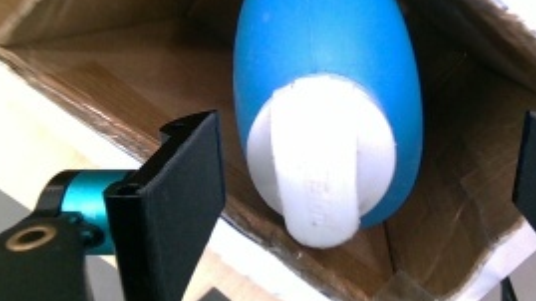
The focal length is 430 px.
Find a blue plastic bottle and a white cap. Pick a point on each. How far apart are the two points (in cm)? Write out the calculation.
Blue plastic bottle: at (325, 70), depth ≈ 10.1 cm
White cap: at (319, 138), depth ≈ 8.2 cm
Difference in the image plane ≈ 1.5 cm
Depth difference = 10.1 − 8.2 = 1.9 cm
Straight-line distance = √(difference in the image plane² + depth difference²) = √(1.5² + 1.9²) = 2.4 cm
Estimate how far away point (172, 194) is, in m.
0.074
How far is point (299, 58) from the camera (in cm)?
10.4
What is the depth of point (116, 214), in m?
0.066
